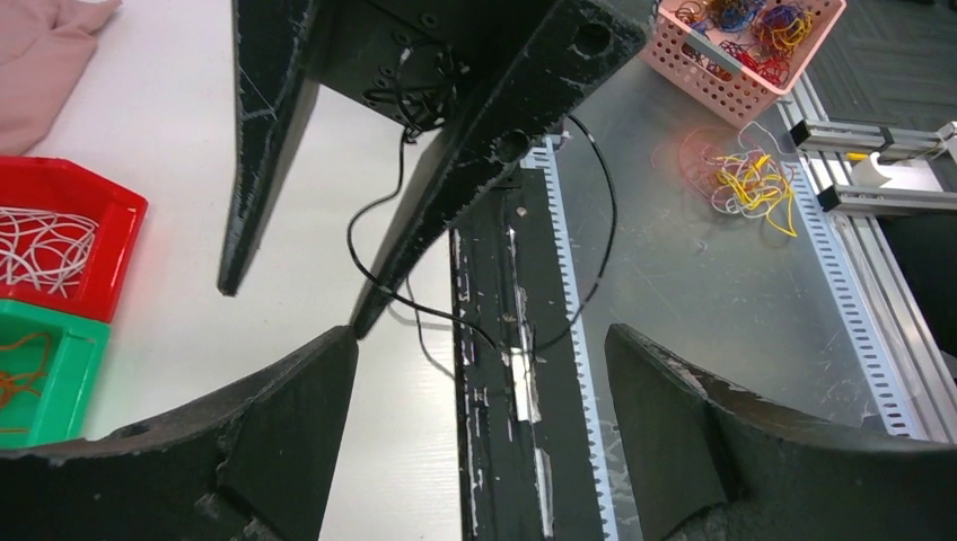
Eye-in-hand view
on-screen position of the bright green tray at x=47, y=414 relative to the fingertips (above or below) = below
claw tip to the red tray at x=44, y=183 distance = 44.7 centimeters
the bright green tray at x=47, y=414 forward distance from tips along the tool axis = 6.1 centimeters
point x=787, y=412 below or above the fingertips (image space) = below
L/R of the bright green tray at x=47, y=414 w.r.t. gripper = left
